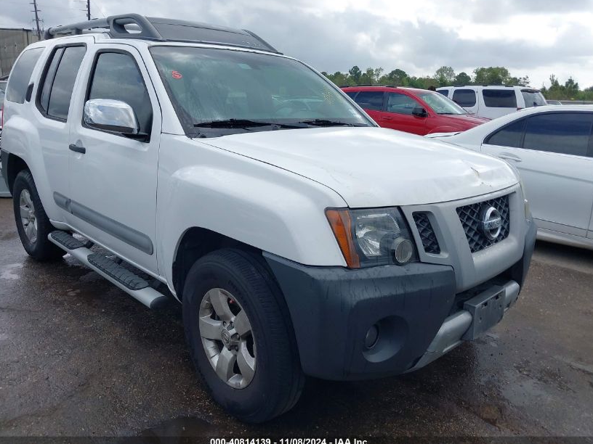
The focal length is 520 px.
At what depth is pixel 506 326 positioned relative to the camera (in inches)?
150

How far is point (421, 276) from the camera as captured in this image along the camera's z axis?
7.02 ft

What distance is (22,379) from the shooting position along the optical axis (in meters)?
2.95

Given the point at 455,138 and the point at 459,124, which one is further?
the point at 459,124

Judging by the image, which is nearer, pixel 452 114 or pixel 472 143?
pixel 472 143

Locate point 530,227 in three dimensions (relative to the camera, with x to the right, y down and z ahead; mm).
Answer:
(1344, 31, 3009)

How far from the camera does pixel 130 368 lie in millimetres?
3082

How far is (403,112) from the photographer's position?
1071 cm

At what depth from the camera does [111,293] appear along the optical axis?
4228mm

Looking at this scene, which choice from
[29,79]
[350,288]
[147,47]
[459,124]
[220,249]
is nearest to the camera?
[350,288]

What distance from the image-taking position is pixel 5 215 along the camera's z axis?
22.6 feet

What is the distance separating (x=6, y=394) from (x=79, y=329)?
790 mm

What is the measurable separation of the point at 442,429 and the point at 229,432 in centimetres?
105

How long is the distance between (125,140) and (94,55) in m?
1.00

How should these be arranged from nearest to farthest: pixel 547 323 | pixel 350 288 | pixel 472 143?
pixel 350 288, pixel 547 323, pixel 472 143

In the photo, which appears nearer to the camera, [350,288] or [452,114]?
[350,288]

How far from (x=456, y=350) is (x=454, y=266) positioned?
1363 mm

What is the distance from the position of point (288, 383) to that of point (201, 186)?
3.29 feet

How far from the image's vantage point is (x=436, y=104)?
10.6 meters

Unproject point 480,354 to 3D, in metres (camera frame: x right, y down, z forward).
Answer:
(1.18, 0.85, 3.37)

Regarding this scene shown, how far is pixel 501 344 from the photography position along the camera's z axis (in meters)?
3.51

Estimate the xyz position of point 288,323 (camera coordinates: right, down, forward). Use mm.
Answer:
(-36, 430, 2223)

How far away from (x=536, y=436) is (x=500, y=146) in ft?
12.6
